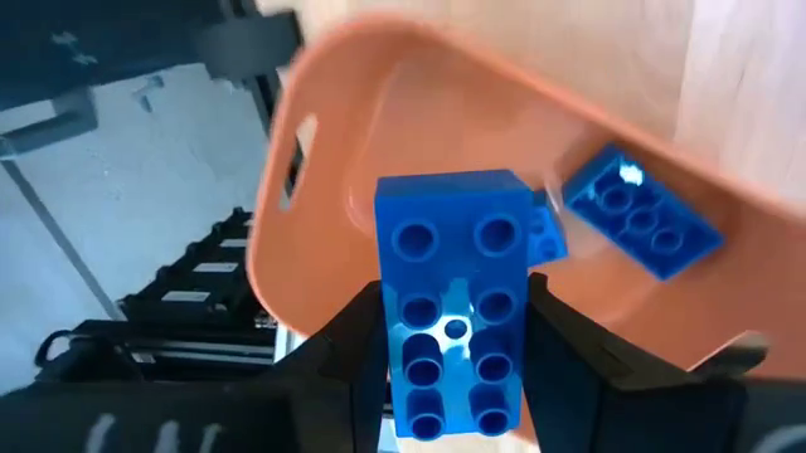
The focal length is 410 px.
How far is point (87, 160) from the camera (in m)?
1.125
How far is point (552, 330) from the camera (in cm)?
7.6
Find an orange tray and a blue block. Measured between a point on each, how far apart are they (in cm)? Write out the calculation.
Orange tray: pixel (423, 107), depth ~ 19.1 cm
Blue block: pixel (451, 218), depth ~ 7.4 cm
Gap across the image ~ 5.5 cm
Depth gap = 19.1 - 7.4 = 11.7 cm
Straight-line distance = sqrt(gap across the image**2 + depth gap**2) = sqrt(5.5**2 + 11.7**2) = 12.9 cm
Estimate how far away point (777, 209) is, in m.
0.133
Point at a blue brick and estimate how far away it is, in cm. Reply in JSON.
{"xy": [547, 238], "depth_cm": 19.5}
